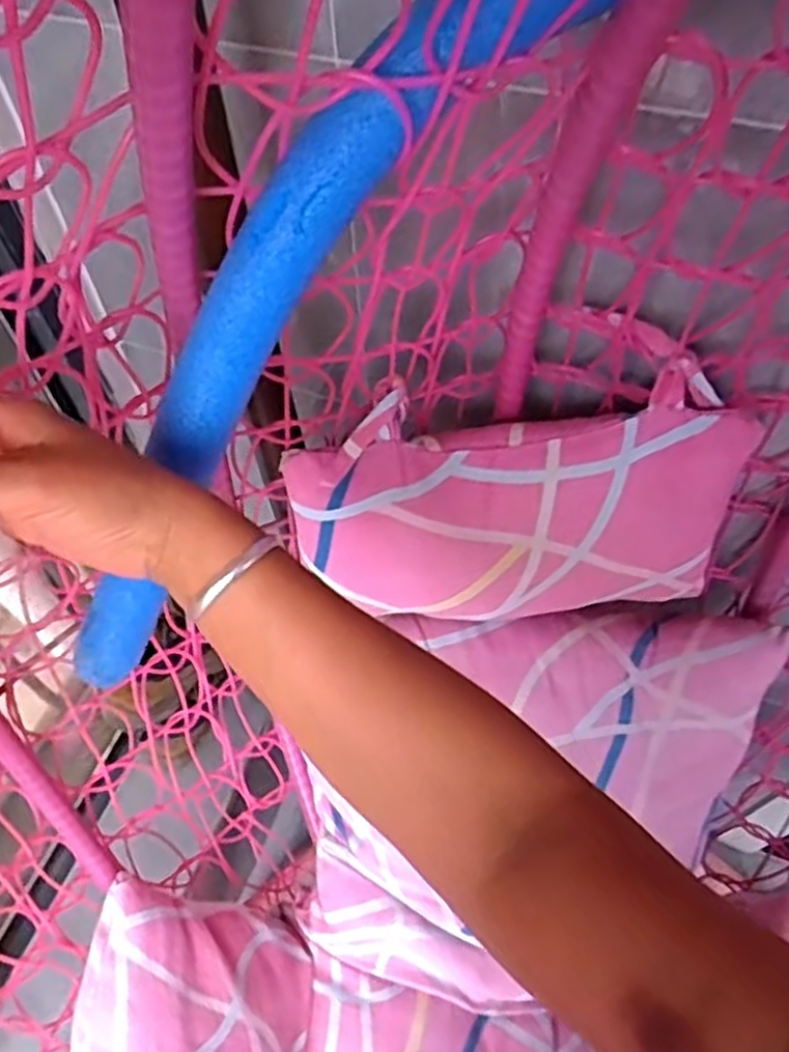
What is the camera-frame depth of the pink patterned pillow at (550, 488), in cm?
58.2
